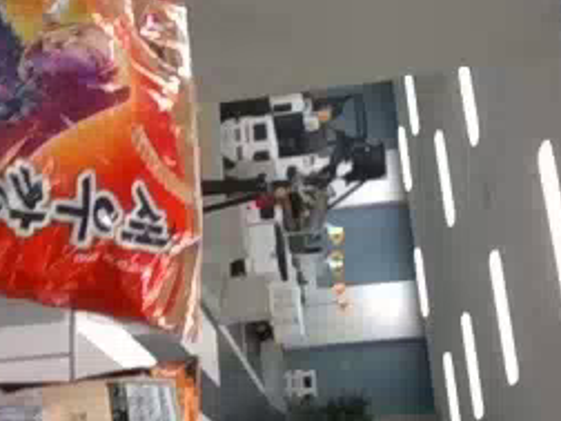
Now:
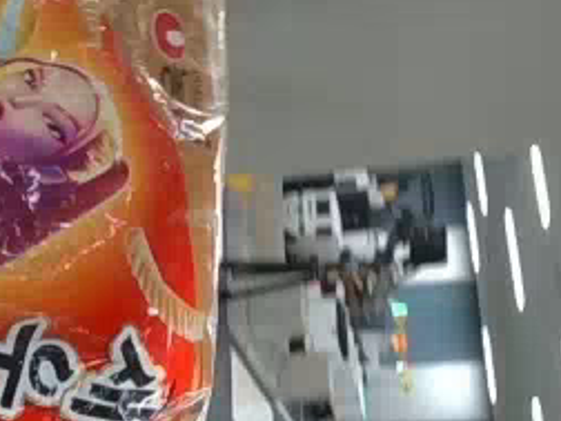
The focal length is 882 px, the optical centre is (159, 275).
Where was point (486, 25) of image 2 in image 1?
out of view
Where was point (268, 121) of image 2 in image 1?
[216, 46]
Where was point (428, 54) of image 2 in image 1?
out of view
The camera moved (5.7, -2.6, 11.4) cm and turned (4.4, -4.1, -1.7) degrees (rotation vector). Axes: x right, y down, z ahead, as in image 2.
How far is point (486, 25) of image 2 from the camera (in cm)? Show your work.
Match in image 1: out of view, so can't triangulate
Depth by eye ≈ 185.5 cm
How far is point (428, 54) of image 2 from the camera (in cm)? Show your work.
Match in image 1: out of view, so can't triangulate
Depth by eye ≈ 194.1 cm
